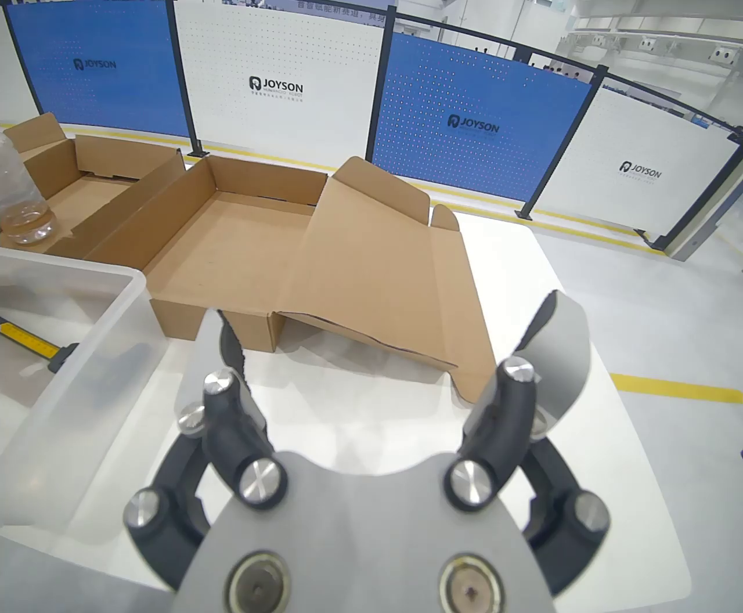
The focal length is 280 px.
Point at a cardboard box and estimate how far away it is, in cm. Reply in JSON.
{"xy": [238, 239], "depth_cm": 42.5}
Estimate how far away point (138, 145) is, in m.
0.458
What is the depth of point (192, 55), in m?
1.851
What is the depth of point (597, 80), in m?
1.715
